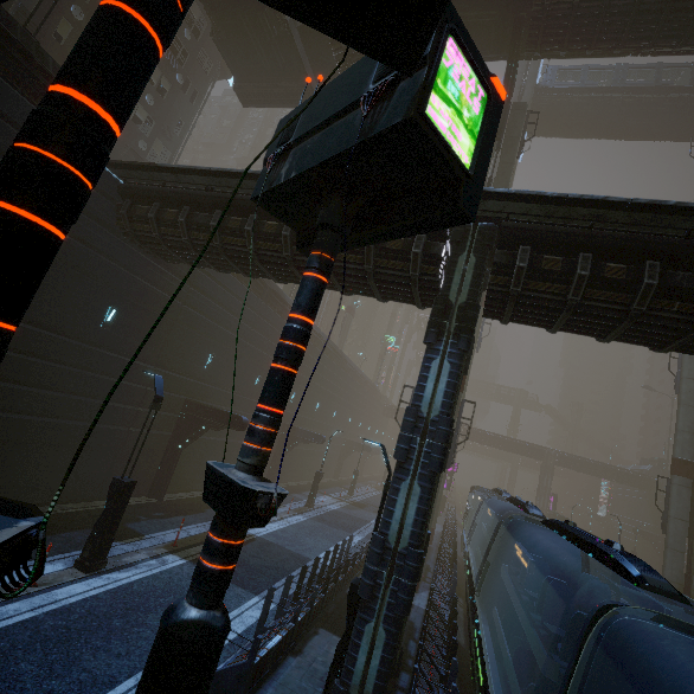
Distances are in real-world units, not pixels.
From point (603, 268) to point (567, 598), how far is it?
692 cm

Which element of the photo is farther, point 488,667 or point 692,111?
point 692,111

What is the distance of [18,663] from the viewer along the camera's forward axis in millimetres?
7141

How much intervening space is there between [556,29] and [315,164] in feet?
77.8

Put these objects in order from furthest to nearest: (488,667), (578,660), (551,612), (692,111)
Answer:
1. (692,111)
2. (488,667)
3. (551,612)
4. (578,660)

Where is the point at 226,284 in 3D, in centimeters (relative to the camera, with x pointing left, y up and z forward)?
(653, 341, 2061)

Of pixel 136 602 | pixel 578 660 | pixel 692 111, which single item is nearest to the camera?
pixel 578 660

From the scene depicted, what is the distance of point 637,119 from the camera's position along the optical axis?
1383 inches

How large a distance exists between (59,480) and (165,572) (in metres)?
6.14

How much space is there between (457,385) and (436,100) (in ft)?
23.8

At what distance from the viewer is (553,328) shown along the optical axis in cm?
1059

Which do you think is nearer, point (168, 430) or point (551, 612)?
point (551, 612)

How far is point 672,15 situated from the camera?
17.0 m

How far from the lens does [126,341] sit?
1588 cm

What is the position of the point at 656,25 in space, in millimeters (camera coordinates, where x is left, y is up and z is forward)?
(-14750, 15333, 17554)

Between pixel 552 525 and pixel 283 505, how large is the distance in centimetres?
1931

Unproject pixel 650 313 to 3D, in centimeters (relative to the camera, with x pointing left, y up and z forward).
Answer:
(-707, 80, 872)

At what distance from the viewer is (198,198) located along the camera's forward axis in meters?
12.6

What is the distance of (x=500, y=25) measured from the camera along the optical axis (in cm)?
2064

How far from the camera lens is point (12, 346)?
1193 centimetres

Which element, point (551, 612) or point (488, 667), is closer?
point (551, 612)

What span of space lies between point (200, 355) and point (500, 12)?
24566 millimetres

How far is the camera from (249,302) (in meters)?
22.9
